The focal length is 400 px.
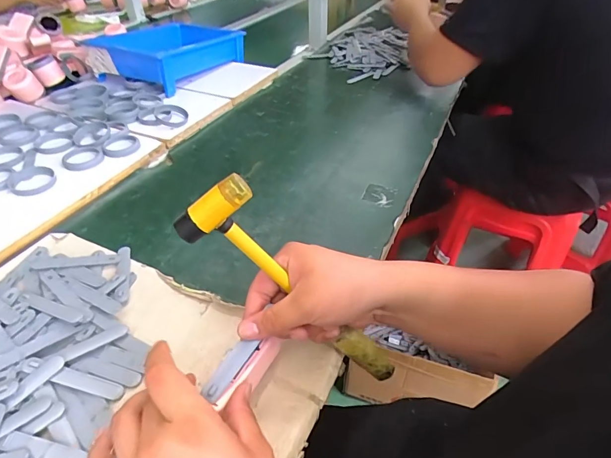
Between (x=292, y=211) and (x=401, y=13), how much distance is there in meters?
0.78

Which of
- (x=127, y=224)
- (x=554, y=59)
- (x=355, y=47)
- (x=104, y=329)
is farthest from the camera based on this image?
(x=355, y=47)

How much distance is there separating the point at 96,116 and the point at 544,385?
77.2 cm

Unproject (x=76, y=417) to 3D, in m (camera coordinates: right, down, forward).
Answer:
(-0.196, 0.160, 0.341)

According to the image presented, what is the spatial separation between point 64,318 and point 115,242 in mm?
136

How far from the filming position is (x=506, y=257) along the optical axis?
61.84 inches

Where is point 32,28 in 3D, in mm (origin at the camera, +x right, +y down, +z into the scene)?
(-672, -493, 980)

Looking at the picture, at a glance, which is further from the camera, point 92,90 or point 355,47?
point 355,47

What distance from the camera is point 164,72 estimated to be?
31.07 inches

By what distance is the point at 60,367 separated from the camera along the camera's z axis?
363mm

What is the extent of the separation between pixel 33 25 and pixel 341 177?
0.91 m

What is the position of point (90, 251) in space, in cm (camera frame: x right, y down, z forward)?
(-26.9, 2.8, 49.8)

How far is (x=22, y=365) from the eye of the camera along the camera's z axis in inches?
14.31

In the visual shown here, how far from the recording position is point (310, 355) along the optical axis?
0.39 m

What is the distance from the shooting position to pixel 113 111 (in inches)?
28.82

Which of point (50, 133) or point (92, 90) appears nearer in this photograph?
point (50, 133)

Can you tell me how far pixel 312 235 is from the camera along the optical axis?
1.738 feet

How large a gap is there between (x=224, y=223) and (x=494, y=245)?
147.5 cm

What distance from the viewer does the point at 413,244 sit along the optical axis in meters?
1.57

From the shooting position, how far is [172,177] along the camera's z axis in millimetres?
619

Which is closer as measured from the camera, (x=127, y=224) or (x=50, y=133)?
(x=127, y=224)

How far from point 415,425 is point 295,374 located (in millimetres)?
169

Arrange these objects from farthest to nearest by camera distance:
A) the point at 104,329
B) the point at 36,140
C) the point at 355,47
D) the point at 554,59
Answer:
1. the point at 355,47
2. the point at 554,59
3. the point at 36,140
4. the point at 104,329
